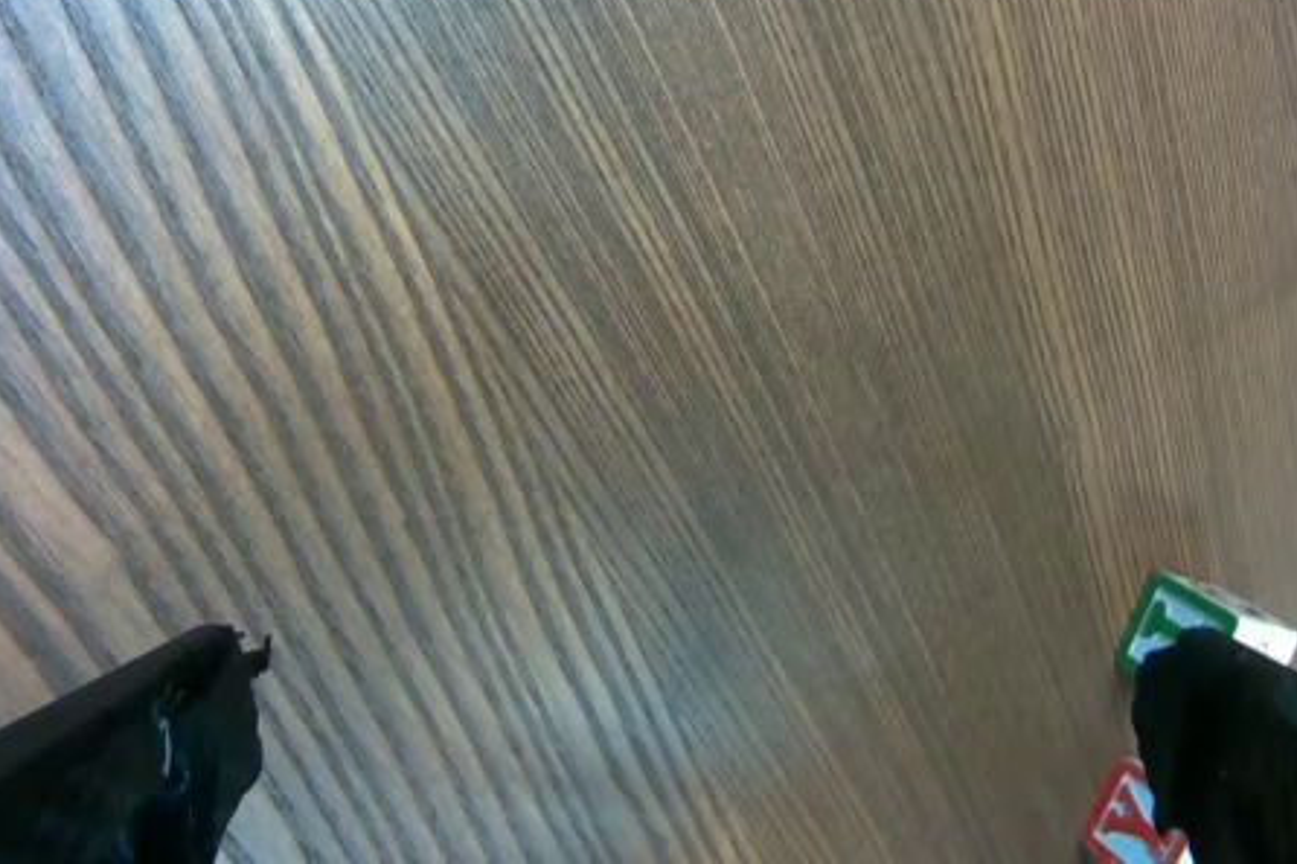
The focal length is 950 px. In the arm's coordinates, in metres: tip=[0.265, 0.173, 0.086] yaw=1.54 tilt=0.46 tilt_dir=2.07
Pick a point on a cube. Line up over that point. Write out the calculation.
Cube: at (1185, 603)
Going straight down, the gripper lands at: (509, 405)
Gap right in the picture ≈ 0.185 m
Gap up in the picture ≈ -0.076 m
Picture right, in the arm's axes = (cos(yaw), sin(yaw)) = (cos(1.54), sin(1.54)) = (0.031, 1.000)
Picture up, in the arm's axes = (-sin(yaw), cos(yaw)) = (-1.000, 0.031)
Move = gap right × picture right + gap up × picture up = 0.185 × (0.031, 1.000) + (-0.076) × (-1.000, 0.031) = (0.082, 0.183) m
Goal = tip + move = (0.265, 0.173) + (0.082, 0.183) = (0.347, 0.356) m
Length of the move = √(0.082² + 0.183²) = 0.201 m
Lined up before moving (within 0.02 m)? 0.201 ≥ 0.02, so no
